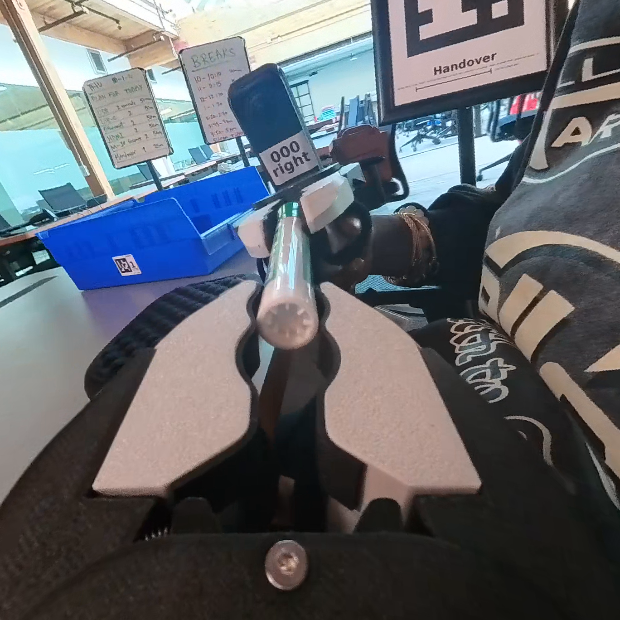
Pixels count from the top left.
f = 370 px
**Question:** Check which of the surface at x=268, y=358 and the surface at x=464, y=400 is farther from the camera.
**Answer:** surface at x=268, y=358

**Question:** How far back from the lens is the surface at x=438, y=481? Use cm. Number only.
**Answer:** 6.5

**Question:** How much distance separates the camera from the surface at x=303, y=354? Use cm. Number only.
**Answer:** 25.2

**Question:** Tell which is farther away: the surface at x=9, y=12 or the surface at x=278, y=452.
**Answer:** surface at x=9, y=12

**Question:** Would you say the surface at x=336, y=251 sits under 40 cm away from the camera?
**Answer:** Yes

